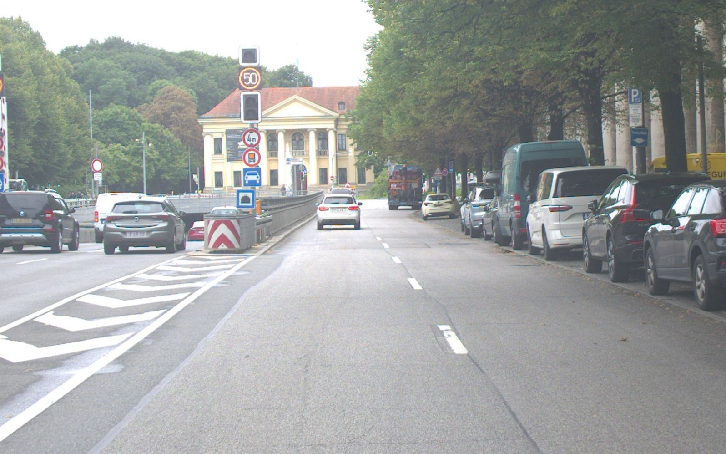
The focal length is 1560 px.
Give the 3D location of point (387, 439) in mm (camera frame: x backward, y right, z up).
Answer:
(-9615, 151, -1296)

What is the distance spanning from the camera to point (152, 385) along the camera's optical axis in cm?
1222

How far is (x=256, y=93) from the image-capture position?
159 feet

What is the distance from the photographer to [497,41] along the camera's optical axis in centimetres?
3403

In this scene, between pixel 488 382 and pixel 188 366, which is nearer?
pixel 488 382

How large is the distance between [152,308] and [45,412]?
9356 millimetres

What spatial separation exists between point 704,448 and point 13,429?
14.1 feet

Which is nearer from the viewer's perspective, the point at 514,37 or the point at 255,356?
the point at 255,356

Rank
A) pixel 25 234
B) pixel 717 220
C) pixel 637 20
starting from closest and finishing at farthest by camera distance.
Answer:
pixel 717 220 → pixel 637 20 → pixel 25 234

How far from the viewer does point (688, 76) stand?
31.4 meters

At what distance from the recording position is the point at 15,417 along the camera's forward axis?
1054 cm

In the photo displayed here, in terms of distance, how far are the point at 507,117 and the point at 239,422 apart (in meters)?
57.9

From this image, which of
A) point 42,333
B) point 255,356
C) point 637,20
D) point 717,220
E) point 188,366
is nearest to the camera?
point 188,366

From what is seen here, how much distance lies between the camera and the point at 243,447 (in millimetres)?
9247

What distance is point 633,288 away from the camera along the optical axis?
23.5 metres

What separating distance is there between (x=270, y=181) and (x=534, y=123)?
18.4 meters

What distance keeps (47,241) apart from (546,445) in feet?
104

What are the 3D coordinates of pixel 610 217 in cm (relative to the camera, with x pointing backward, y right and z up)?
(-2572, 409, 15)

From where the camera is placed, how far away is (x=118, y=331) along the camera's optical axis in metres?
17.1

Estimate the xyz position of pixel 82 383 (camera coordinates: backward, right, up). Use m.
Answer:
(-12.37, -2.22, -1.23)

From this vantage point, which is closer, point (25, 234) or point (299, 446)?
point (299, 446)

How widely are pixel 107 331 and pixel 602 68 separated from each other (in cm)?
2859

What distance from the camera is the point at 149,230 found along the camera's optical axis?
1511 inches
